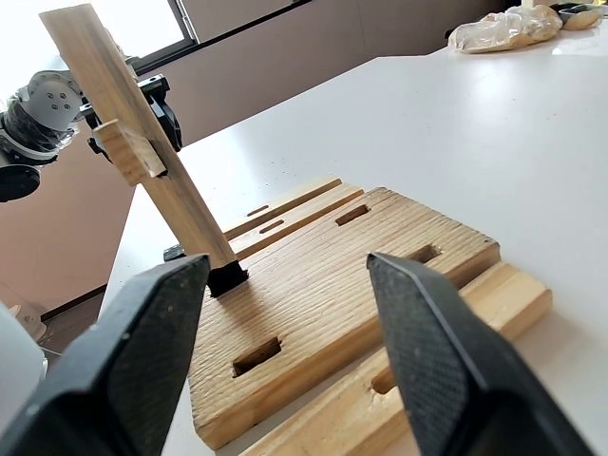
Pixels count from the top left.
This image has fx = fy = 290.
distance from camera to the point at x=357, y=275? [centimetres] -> Estimated at 20.8cm.
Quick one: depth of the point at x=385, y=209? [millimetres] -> The depth is 259mm.
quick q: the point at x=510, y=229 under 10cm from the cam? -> no
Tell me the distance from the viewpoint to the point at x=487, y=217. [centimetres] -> It's about 24.9cm away.
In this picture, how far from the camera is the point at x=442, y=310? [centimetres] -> The camera is 6.4cm from the point at x=442, y=310.
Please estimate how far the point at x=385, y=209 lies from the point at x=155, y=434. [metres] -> Straight line: 0.235m.
